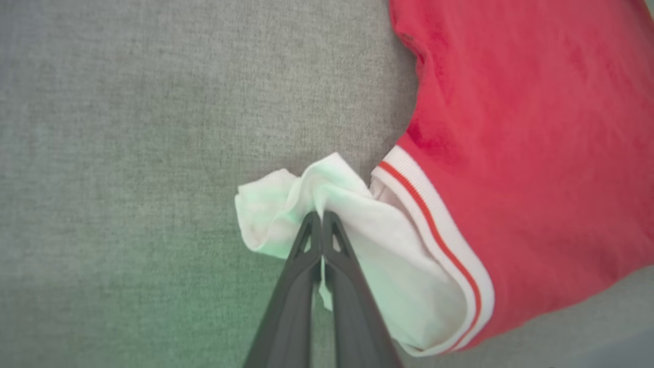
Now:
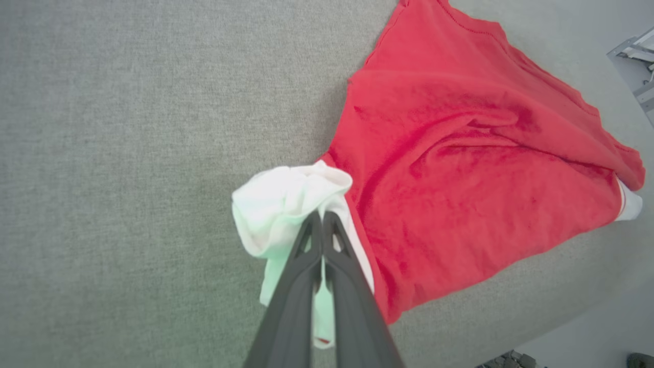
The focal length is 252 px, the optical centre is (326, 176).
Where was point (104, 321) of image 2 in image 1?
[172, 287]
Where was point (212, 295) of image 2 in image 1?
hidden
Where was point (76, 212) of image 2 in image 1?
[144, 145]
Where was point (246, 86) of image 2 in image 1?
[363, 13]
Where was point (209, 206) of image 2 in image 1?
[308, 163]
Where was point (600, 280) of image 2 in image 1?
out of view
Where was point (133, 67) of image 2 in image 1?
out of view
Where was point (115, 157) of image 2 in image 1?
[196, 79]
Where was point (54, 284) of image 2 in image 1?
[111, 234]
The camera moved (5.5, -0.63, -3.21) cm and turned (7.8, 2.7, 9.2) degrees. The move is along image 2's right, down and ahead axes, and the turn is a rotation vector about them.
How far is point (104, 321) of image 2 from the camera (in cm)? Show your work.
Match in image 1: (172, 287)
Lens distortion: too large to triangulate
Depth ≈ 12.1 cm
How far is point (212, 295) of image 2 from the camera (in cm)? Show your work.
Match in image 1: hidden, so can't triangulate
Depth ≈ 13.7 cm
